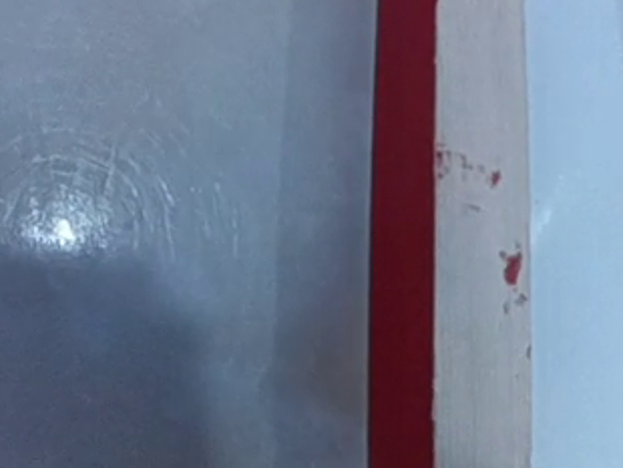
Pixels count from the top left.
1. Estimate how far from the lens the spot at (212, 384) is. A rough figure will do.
96 millimeters
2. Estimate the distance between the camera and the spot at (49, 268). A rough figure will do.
91 millimeters
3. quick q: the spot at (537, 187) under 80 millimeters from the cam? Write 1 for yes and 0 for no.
0
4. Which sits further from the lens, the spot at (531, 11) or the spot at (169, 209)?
the spot at (531, 11)
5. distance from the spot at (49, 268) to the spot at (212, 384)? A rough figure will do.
27 millimeters
